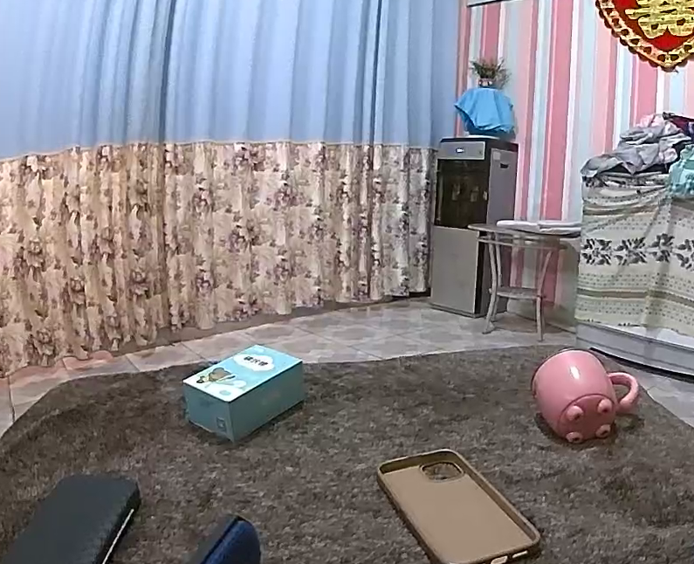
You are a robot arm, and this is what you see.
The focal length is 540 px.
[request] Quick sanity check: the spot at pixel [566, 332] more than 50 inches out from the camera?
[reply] yep
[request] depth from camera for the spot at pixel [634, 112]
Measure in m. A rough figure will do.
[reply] 2.42 metres
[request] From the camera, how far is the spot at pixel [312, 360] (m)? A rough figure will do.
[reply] 2.31 metres
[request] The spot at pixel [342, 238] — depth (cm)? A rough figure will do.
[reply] 306 centimetres
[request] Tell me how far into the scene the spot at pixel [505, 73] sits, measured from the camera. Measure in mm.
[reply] 3060 millimetres
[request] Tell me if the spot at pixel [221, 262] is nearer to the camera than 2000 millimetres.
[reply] nope
